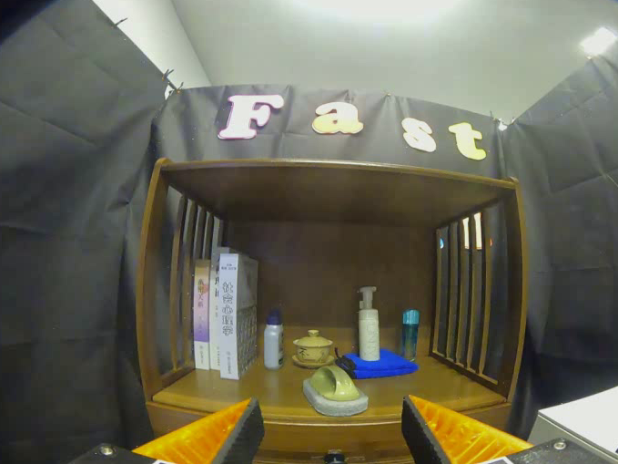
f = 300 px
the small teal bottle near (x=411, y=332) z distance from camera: 56.1 cm
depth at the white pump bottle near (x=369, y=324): 57.5 cm
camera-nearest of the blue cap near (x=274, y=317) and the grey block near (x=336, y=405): The grey block
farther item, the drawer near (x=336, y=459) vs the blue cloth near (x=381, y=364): The blue cloth
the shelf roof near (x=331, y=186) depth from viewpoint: 46.7 cm
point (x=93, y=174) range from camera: 86.5 cm
